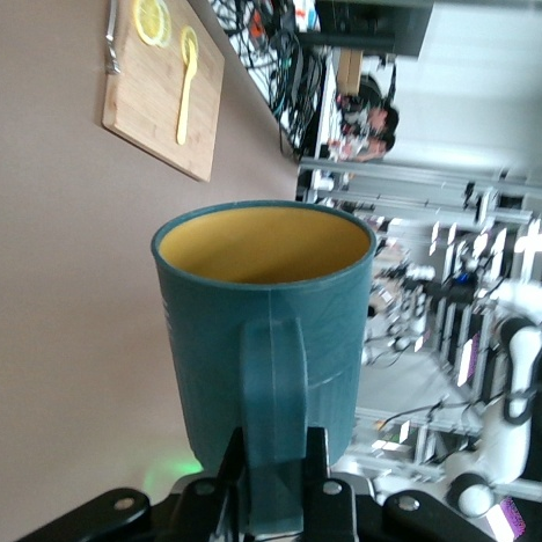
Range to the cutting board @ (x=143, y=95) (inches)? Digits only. 23.3
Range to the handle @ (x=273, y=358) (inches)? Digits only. 4.8
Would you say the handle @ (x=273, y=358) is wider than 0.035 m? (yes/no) no
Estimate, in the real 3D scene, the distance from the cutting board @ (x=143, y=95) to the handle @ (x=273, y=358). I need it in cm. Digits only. 58.0
